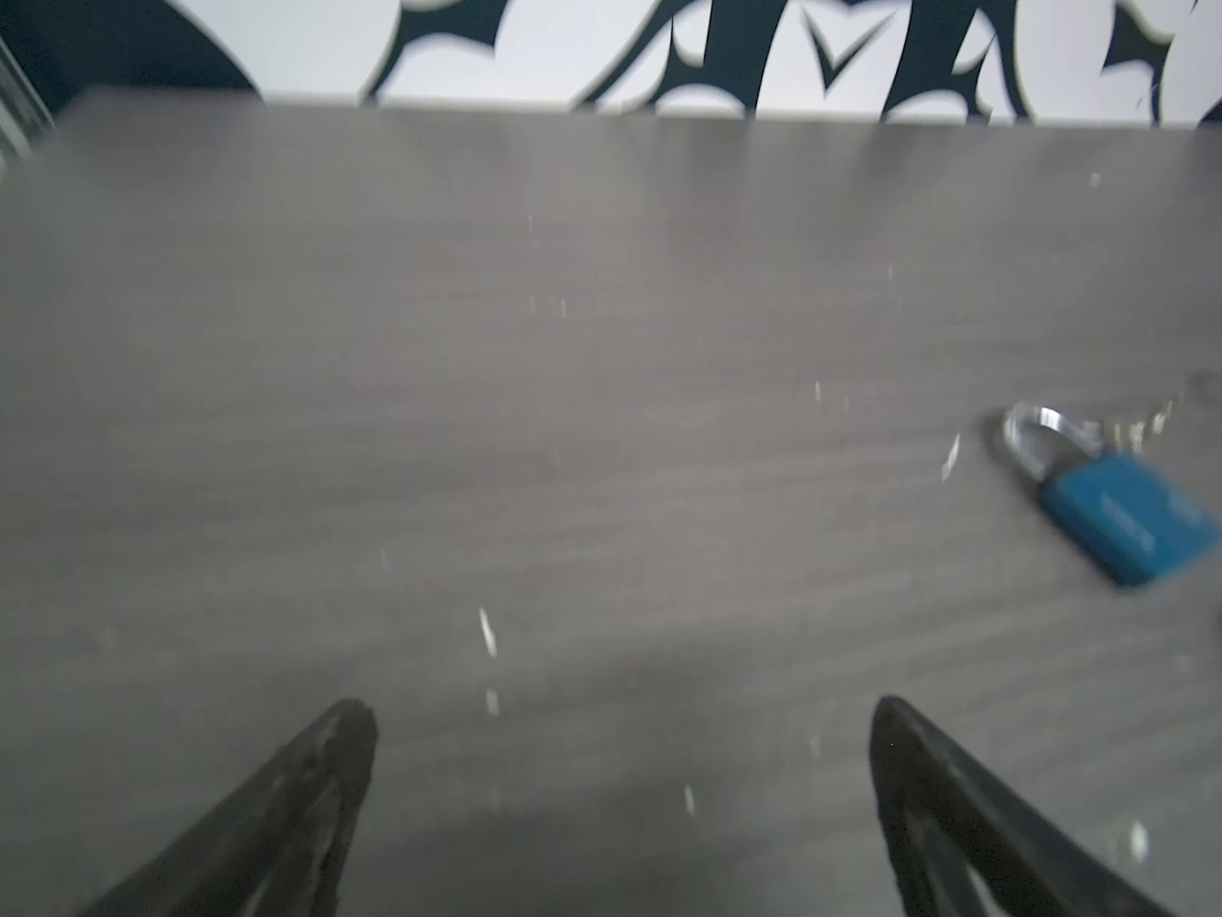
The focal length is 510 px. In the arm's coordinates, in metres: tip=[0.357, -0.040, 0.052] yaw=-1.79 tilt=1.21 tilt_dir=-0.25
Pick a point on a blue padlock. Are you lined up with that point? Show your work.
Blue padlock: at (1122, 516)
Where the gripper would land, going straight down: (596, 788)
Gap right in the picture ≈ 0.180 m
Gap up in the picture ≈ 0.072 m
Picture right, in the arm's axes = (cos(yaw), sin(yaw)) = (cos(-1.79), sin(-1.79)) = (-0.217, -0.976)
Picture up, in the arm's axes = (-sin(yaw), cos(yaw)) = (0.976, -0.217)
Move = gap right × picture right + gap up × picture up = 0.180 × (-0.217, -0.976) + 0.072 × (0.976, -0.217) = (0.031, -0.191) m
Target = tip + move = (0.357, -0.040) + (0.031, -0.191) = (0.388, -0.231) m
Distance to move = √(0.031² + (-0.191)²) = 0.193 m
Lined up (within 0.02 m)? 0.193 ≥ 0.02, so no
